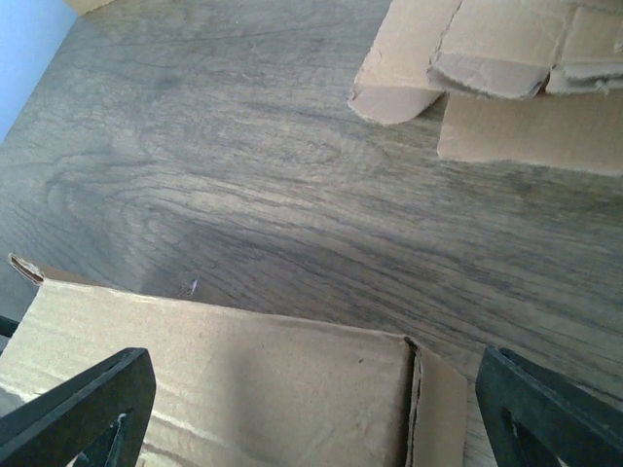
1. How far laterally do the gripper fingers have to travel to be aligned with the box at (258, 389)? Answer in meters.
left 0.016
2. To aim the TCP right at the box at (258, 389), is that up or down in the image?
down
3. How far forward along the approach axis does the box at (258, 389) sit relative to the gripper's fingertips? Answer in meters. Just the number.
0.007
